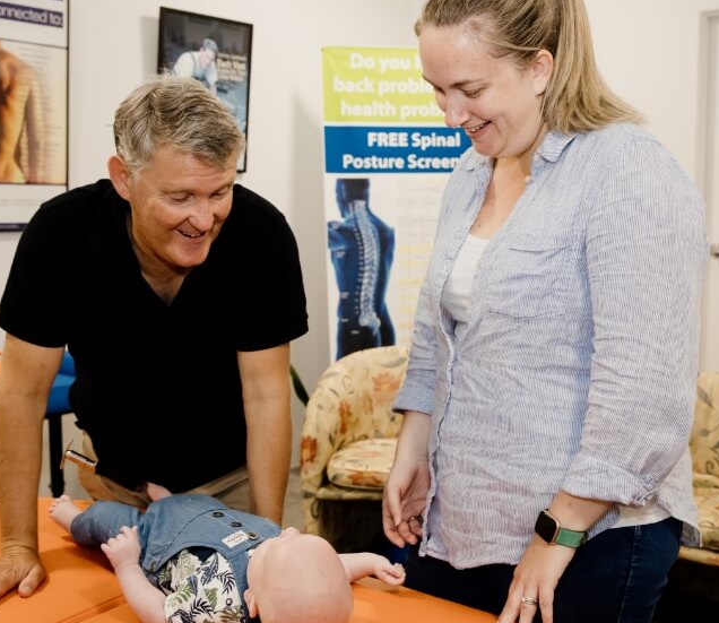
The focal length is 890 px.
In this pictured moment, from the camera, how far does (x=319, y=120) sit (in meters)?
4.94

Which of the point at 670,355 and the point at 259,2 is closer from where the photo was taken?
the point at 670,355

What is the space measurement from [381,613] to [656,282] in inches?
26.7

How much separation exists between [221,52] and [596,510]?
11.6ft

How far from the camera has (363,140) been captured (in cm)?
451

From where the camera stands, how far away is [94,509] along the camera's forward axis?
1.68 metres

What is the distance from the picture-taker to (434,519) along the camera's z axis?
1444mm

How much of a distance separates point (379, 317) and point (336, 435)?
125 cm

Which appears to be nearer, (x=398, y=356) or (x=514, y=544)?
(x=514, y=544)

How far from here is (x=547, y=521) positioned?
47.6 inches

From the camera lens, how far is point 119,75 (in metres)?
3.88

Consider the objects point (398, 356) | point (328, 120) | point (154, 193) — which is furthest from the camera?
point (328, 120)

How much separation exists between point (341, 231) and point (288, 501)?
1366 mm

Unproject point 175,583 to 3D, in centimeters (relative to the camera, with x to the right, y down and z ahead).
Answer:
(-30, 44, 146)

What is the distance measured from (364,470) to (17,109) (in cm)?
192

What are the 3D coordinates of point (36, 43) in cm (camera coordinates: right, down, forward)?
(-127, -105, 352)

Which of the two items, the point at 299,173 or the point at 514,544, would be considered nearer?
the point at 514,544

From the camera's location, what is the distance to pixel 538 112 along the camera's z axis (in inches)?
51.7

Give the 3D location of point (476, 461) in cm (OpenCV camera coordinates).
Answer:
(17, 22, 133)

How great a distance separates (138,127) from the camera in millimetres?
1416

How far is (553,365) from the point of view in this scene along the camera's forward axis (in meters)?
1.25

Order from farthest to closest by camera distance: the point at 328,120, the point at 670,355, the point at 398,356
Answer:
the point at 328,120 → the point at 398,356 → the point at 670,355

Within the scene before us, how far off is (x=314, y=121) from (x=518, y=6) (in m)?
3.74
